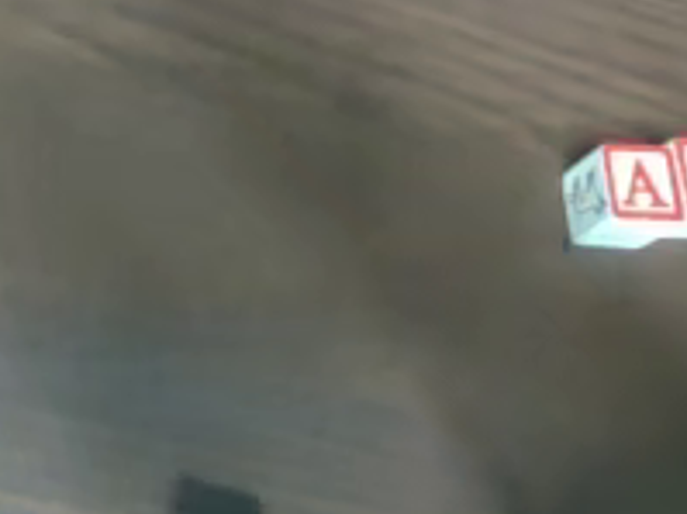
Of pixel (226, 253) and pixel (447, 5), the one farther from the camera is pixel (447, 5).
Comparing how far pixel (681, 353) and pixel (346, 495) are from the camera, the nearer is pixel (346, 495).
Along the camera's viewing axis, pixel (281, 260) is 15.8 inches out.
